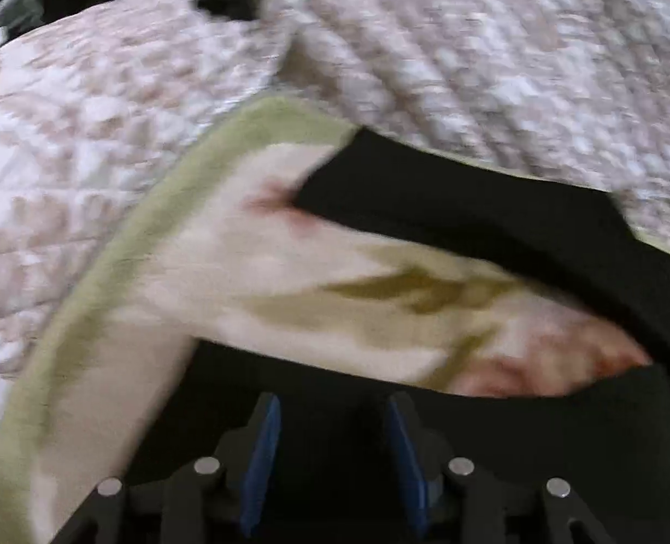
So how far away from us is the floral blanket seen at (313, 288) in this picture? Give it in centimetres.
Around 17.9 centimetres

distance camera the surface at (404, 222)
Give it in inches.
Around 8.7 inches

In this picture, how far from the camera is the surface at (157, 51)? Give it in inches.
Around 7.6 inches

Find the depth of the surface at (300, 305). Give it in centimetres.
Around 17.1 centimetres

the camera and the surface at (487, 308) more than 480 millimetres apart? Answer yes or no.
No

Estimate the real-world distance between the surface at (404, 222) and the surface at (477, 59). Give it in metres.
Around 0.248 metres

